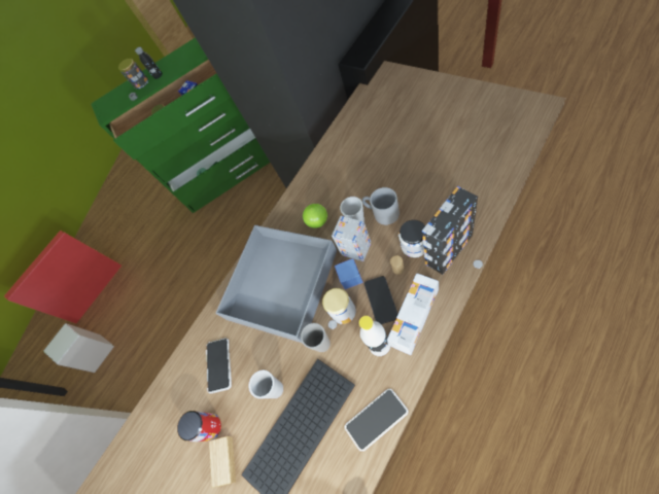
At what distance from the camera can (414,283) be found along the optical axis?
3.632 ft

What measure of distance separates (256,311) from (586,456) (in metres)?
1.410

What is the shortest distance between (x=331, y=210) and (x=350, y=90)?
2.012 ft

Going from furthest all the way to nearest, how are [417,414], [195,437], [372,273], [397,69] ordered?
[417,414], [397,69], [372,273], [195,437]

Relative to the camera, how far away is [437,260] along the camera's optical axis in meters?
1.109

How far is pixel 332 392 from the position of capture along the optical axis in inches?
42.73

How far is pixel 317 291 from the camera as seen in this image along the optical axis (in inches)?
47.36

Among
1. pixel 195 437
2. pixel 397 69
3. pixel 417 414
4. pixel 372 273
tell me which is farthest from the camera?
pixel 417 414

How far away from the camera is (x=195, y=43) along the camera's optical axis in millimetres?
2009

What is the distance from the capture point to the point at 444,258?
108.3 centimetres

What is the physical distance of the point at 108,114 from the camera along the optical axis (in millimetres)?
1925

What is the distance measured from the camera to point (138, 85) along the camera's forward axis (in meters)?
1.935

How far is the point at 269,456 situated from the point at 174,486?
11.35 inches

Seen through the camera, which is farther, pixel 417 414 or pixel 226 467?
pixel 417 414

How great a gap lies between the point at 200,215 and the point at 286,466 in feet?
6.208

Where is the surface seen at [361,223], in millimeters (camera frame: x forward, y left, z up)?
(1154, -93, 67)

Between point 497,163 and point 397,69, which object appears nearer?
point 497,163

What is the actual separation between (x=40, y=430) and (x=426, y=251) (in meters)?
1.599

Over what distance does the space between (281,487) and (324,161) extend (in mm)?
1037

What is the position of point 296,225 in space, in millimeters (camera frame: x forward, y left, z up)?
(1375, 115, 73)

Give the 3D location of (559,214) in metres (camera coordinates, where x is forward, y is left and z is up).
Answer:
(2.014, -1.158, 0.163)

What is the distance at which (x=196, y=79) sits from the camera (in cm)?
205.5

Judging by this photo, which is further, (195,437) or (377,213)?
(377,213)
